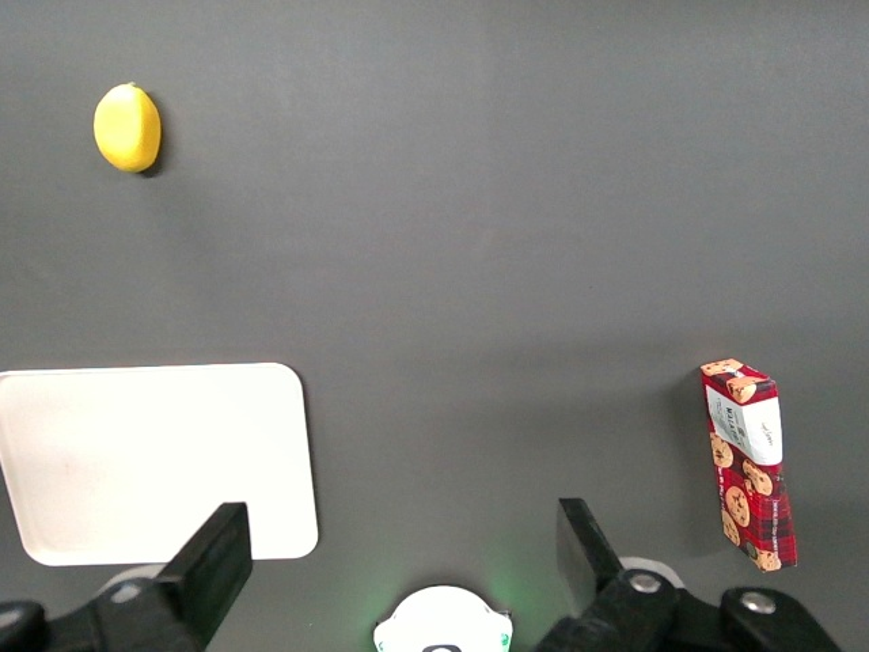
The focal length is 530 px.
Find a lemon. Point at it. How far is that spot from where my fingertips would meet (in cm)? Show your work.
Where the fingertips would meet: at (399, 501), depth ≈ 16.3 cm
Lemon: at (128, 127), depth ≈ 52.3 cm
Forward = object depth − fingertip depth = 52.3 − 16.3 = 36.0 cm
Right of the fingertips ≈ -29.8 cm
Down from the fingertips ≈ -25.9 cm
Total distance = √(forward² + right² + down²) = √(36.0² + (-29.8)² + (-25.9)²) = 53.4 cm
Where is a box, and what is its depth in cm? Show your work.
Location: (748, 461)
Opposite edges: (736, 361), (766, 570)
Span in pixels = √((766 − 736)² + (570 − 361)²) = 211 px
True span ≈ 22.4 cm
Distance from the camera = focal length × true span ÷ span in pixels = 530 × 22.4 ÷ 211 = 56.3 cm
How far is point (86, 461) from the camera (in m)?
0.641
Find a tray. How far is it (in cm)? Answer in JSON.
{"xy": [148, 455], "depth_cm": 64.0}
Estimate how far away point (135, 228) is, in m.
0.579
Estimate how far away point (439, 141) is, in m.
0.556
